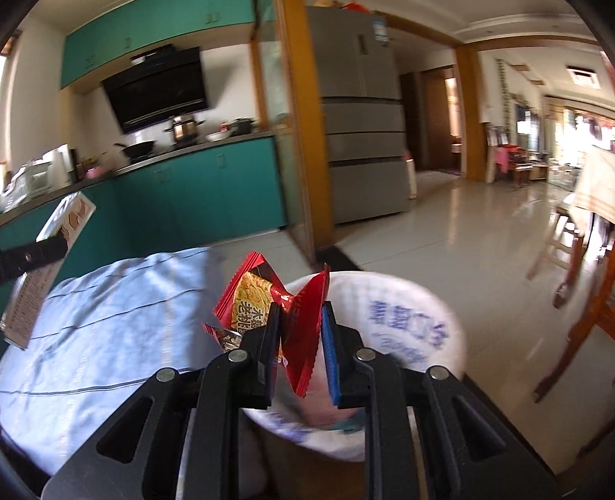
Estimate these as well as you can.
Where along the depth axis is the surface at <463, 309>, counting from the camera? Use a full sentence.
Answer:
The z-distance from the camera to the surface at <463, 309> is 92 centimeters.
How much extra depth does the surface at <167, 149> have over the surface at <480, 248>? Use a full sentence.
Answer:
The range offset of the surface at <167, 149> beyond the surface at <480, 248> is 43 centimeters.
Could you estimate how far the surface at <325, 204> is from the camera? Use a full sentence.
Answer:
As far as I can tell, the surface at <325, 204> is 147 centimeters from the camera.
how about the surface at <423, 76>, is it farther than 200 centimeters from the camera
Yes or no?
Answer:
Yes.
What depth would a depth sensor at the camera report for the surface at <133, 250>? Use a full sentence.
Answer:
The photo places the surface at <133, 250> at a depth of 158 centimeters.
